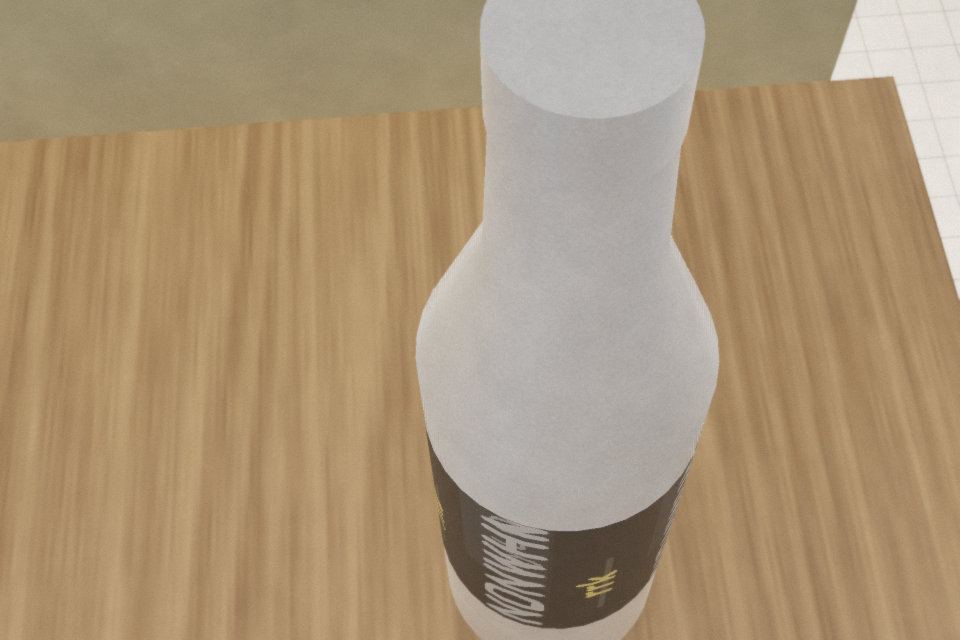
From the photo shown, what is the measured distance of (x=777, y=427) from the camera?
0.390 m

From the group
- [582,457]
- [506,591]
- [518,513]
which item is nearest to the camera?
[582,457]

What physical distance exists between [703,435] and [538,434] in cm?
17.3

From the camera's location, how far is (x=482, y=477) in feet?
0.802

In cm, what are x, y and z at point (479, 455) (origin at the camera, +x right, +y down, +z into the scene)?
(0.0, 2.5, 23.8)

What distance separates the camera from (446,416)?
0.240 metres

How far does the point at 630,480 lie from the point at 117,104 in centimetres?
37.7

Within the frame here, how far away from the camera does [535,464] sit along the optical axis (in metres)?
0.233

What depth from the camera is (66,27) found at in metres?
0.499

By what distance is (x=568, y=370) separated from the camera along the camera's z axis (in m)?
0.215

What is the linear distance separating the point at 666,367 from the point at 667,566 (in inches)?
6.34

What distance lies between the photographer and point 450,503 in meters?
0.279

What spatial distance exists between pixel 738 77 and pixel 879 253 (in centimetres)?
16.4

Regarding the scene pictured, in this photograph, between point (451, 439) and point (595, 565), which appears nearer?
point (451, 439)

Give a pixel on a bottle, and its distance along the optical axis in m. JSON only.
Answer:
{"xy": [569, 323], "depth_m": 0.208}

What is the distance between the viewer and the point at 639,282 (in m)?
0.203

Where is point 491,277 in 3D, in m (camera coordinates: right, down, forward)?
(0.002, -0.007, 0.212)

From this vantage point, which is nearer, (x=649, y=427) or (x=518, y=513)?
(x=649, y=427)
